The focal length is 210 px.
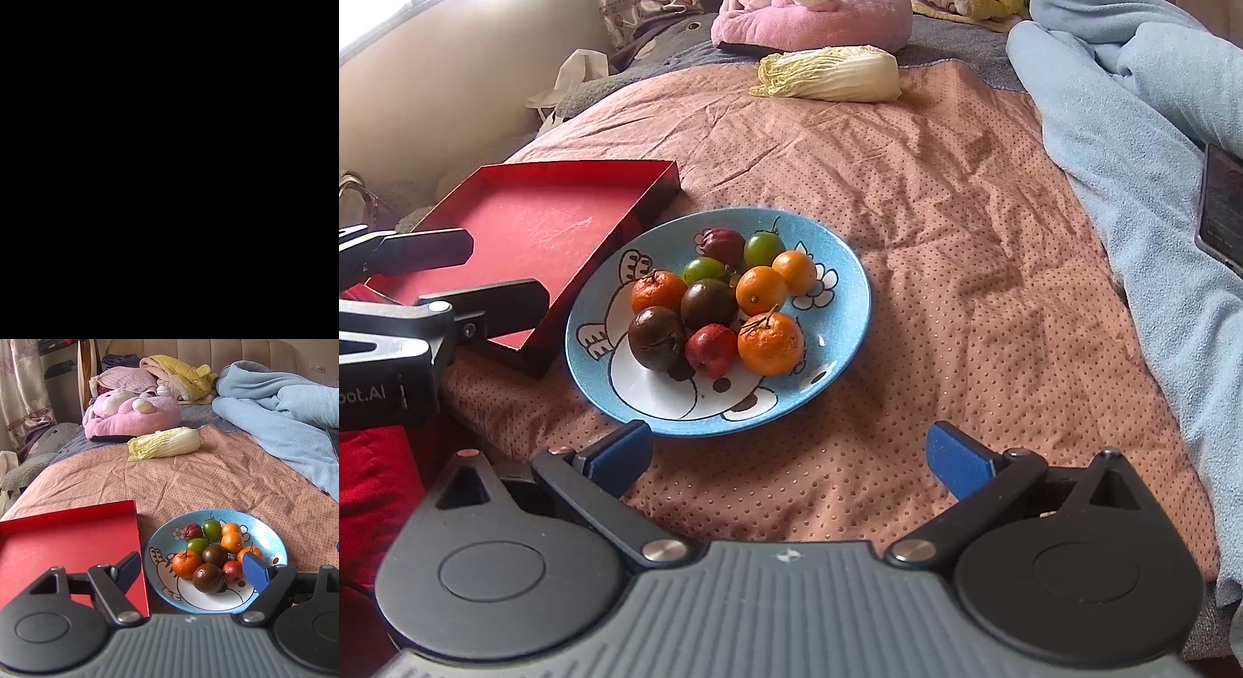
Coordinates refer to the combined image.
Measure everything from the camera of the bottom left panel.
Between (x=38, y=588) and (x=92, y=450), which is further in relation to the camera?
(x=92, y=450)

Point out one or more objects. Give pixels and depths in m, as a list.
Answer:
- red tray (59, 545): 0.346 m
- orange (187, 563): 0.272 m
- big dark tomato (207, 581): 0.245 m

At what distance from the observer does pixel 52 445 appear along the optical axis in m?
1.160

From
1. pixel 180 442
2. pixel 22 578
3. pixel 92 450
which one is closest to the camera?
pixel 22 578

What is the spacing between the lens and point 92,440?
0.763 metres

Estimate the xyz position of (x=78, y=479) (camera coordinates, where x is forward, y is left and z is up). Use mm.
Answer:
(533, 247, 77)

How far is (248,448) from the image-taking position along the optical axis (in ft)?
1.836

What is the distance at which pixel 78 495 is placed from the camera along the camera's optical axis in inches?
18.83

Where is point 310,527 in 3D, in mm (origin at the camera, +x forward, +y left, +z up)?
(315, -246, -35)

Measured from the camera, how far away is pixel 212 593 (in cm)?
25.8

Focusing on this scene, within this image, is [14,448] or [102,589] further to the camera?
[14,448]

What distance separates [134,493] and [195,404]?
95.1 centimetres

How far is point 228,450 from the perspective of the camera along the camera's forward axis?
1.844ft

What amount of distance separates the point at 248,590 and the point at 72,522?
0.334 metres

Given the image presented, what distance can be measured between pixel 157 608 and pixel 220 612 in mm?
77

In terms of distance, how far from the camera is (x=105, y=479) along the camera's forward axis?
20.32 inches

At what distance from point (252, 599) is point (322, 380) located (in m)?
2.781

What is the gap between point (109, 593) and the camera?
7.7 cm
